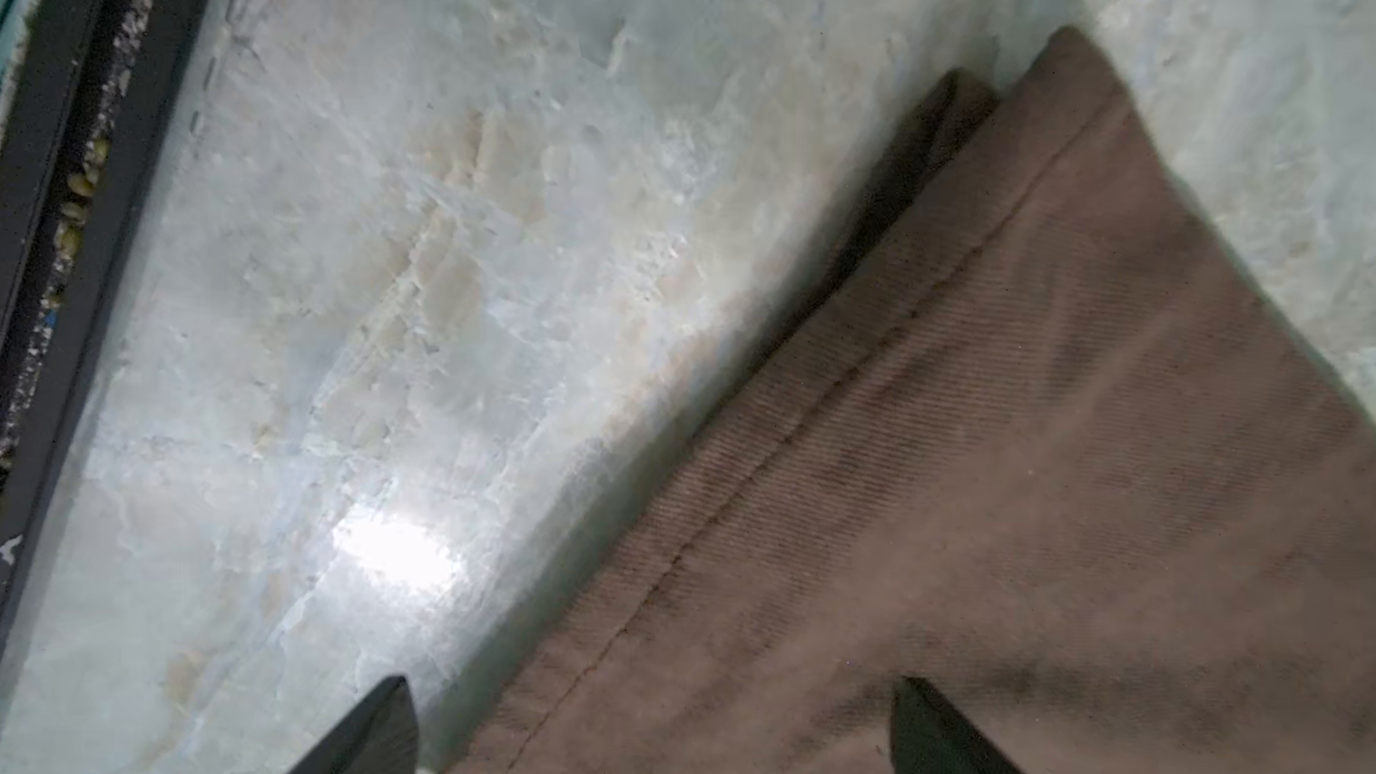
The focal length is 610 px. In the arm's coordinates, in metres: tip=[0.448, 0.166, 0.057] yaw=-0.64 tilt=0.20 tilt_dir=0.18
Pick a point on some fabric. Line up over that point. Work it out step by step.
Fabric: pixel (1043, 489)
Going straight down, the gripper lands at: (623, 561)
Gap right in the picture: about 0.099 m
Gap up in the picture: about 0.006 m
Picture right, in the arm's axes = (cos(yaw), sin(yaw)) = (cos(-0.64), sin(-0.64)) = (0.802, -0.597)
Picture up, in the arm's axes = (-sin(yaw), cos(yaw)) = (0.597, 0.802)
Move = gap right * picture right + gap up * picture up = 0.099 * (0.802, -0.597) + 0.006 * (0.597, 0.802) = (0.083, -0.054) m
New position = tip + move = (0.448, 0.166) + (0.083, -0.054) = (0.531, 0.112) m
Length of the move = sqrt(0.083^2 + (-0.054)^2) = 0.099 m
Lined up to begin with (within 0.02 m)? 0.099 >= 0.02, so no
